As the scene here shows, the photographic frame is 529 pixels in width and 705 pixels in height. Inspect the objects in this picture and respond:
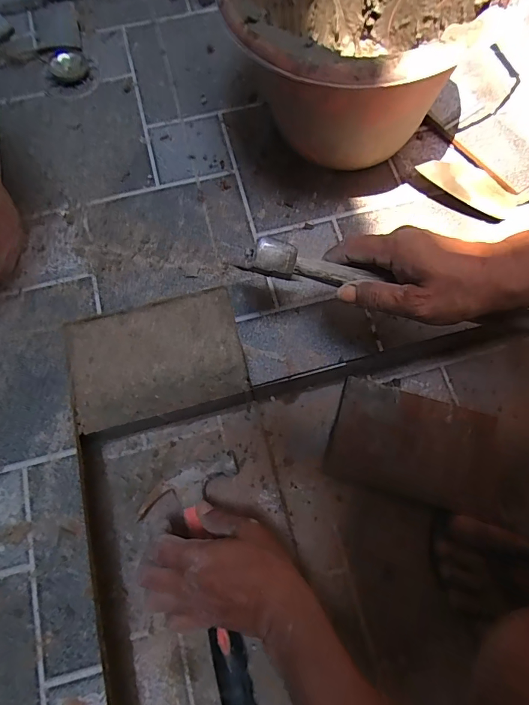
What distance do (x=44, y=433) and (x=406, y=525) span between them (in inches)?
16.61

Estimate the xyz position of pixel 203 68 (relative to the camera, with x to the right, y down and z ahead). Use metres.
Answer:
(-0.088, -0.409, 0.556)

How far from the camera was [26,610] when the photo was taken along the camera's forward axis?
369 millimetres

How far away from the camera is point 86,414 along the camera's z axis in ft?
1.41

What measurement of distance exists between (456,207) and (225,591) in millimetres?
493

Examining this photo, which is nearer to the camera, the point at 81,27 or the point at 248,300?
the point at 248,300

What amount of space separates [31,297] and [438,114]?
1.887 ft

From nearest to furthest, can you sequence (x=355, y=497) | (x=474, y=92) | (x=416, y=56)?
(x=416, y=56) → (x=355, y=497) → (x=474, y=92)

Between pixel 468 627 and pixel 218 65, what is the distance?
0.78 metres

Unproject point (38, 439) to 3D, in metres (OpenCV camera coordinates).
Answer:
(-0.242, 0.093, 0.414)

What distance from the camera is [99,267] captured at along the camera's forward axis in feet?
1.54

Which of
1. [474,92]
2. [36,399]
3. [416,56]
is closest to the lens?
[416,56]

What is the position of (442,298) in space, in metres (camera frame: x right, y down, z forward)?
(0.136, -0.041, 0.296)

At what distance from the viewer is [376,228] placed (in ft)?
1.59

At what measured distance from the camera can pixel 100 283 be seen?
46.6 centimetres

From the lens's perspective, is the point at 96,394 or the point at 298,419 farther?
the point at 298,419

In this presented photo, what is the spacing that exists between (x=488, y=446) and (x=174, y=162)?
54.7 cm

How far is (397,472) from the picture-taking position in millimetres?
466

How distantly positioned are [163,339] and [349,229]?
266 mm

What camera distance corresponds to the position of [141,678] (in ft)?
1.39

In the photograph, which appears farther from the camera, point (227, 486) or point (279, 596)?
point (227, 486)

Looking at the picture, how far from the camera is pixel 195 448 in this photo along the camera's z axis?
19.26 inches

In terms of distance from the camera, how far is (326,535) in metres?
0.47
